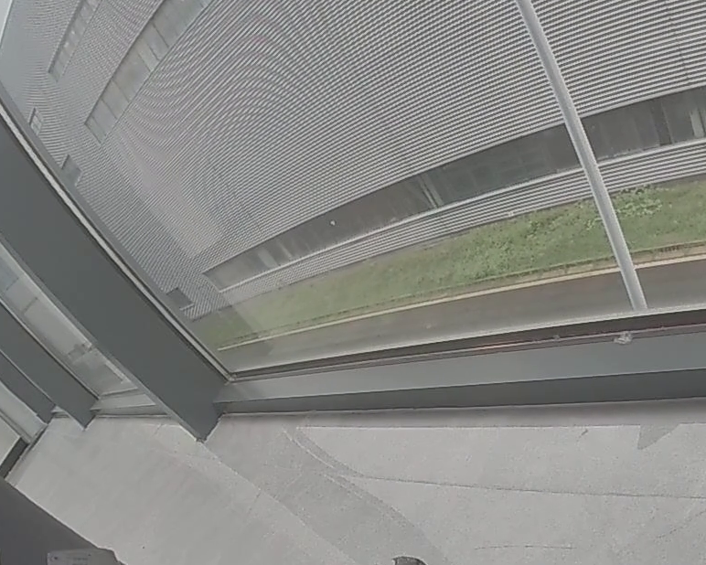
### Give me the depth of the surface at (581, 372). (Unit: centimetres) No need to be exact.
49

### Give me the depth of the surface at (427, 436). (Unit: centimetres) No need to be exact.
64

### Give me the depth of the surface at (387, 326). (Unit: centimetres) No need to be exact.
76

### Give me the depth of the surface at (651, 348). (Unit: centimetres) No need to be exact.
44

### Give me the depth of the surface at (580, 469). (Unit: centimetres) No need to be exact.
44

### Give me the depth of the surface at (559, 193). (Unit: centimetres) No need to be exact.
47

